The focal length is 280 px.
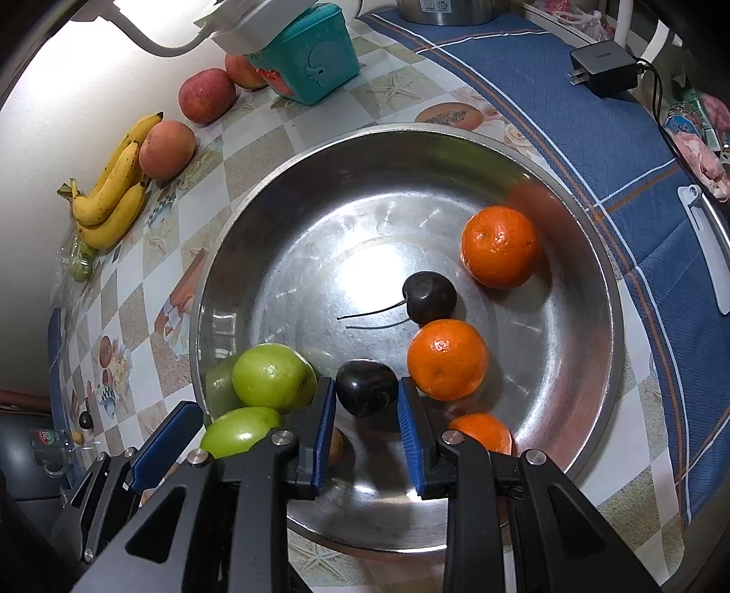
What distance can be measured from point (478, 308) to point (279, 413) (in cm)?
11.5

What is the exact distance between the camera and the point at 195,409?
123 mm

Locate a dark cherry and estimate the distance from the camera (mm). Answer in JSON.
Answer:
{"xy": [366, 387], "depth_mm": 114}

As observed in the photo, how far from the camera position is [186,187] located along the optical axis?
8.92 inches

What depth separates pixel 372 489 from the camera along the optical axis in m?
0.136

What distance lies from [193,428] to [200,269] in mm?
131

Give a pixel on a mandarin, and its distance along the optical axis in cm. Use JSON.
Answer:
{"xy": [447, 359], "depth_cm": 10.9}

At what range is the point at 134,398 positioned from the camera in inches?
8.23

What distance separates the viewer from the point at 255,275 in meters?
0.170

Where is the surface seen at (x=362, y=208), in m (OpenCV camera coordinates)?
(-0.001, -0.065, 0.164)

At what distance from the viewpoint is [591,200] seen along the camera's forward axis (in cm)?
12.5

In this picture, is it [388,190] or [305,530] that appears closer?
[305,530]

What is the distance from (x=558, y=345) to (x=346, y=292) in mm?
121

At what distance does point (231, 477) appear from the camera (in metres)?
0.064

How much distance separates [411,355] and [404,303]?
0.094 ft

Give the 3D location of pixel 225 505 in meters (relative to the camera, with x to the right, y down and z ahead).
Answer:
(-0.041, 0.056, 0.061)

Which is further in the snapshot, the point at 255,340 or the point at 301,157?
the point at 255,340

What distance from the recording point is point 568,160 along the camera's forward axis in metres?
0.132

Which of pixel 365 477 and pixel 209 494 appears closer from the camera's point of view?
pixel 209 494
